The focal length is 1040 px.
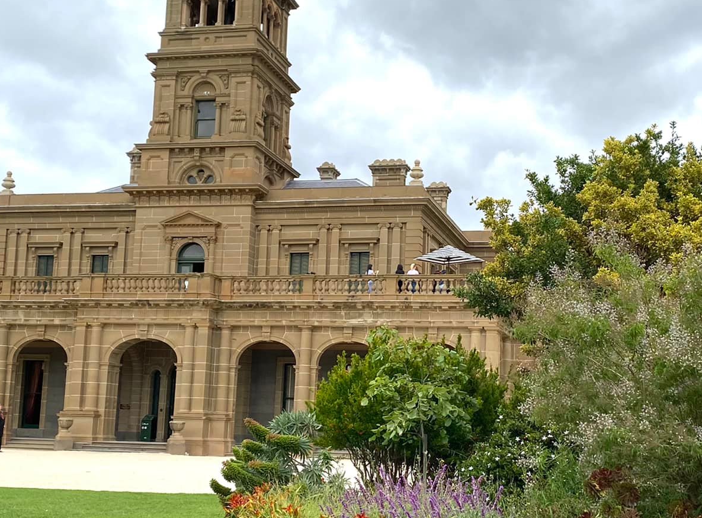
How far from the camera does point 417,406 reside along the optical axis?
51.1 feet

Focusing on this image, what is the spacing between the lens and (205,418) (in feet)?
120

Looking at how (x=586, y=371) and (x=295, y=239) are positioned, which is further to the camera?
(x=295, y=239)

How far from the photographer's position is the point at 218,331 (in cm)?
3744

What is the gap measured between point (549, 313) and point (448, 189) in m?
38.2

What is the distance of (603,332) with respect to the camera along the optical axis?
10.9 metres

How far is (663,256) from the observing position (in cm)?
2076

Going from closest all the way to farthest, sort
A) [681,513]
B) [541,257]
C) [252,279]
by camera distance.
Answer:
[681,513], [541,257], [252,279]

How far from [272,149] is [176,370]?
1140cm

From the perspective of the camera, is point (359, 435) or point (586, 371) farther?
point (359, 435)

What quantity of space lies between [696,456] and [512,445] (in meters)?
5.28

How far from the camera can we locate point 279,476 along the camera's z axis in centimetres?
1395

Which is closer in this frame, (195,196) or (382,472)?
(382,472)

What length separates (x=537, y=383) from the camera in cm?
1209

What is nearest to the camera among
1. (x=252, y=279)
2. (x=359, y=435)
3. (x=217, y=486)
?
(x=217, y=486)

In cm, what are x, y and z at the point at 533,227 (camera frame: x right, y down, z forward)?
(403, -71, 2318)

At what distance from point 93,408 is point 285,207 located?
1147 cm

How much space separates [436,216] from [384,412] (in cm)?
2849

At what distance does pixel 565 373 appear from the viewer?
1142cm

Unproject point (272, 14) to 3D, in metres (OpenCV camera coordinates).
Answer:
(-3.54, -10.98, 46.36)

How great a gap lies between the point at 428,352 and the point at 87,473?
1182 cm

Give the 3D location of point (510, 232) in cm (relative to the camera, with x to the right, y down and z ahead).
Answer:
(366, -62, 2406)

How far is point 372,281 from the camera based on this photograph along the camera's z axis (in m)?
36.2
